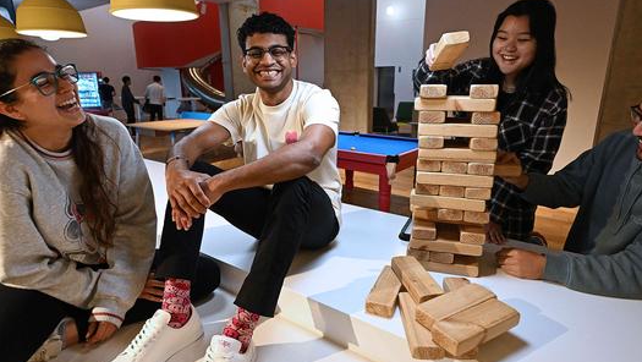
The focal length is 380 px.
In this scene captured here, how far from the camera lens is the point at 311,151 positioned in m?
1.51

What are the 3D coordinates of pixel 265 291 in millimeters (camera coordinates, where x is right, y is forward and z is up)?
(-184, 1319, -374)

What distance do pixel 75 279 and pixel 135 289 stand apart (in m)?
0.20

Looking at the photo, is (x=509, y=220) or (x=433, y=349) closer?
(x=433, y=349)

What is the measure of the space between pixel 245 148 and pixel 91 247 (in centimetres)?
78

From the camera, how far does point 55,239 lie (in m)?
1.41

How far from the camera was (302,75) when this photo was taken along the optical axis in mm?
12426

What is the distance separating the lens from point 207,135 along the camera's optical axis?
1.92m

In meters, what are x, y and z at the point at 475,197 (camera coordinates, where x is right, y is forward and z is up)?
(0.57, 1.40, -0.06)

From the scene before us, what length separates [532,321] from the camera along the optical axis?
1.29m

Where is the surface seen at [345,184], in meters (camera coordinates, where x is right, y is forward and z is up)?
(0.30, 4.56, -0.03)

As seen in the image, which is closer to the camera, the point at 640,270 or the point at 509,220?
the point at 640,270

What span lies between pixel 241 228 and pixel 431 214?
33.0 inches

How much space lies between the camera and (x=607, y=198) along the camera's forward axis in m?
1.52

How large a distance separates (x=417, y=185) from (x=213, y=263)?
99cm

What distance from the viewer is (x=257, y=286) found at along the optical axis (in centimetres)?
132

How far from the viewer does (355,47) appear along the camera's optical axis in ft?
20.7

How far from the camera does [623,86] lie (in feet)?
9.63

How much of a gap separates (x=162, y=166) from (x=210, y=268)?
2278 mm

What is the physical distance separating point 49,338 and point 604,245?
208 cm

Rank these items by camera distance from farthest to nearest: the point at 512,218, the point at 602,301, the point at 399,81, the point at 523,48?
the point at 399,81, the point at 512,218, the point at 523,48, the point at 602,301

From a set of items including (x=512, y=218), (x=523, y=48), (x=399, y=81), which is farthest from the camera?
(x=399, y=81)

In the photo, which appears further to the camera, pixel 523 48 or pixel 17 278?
pixel 523 48
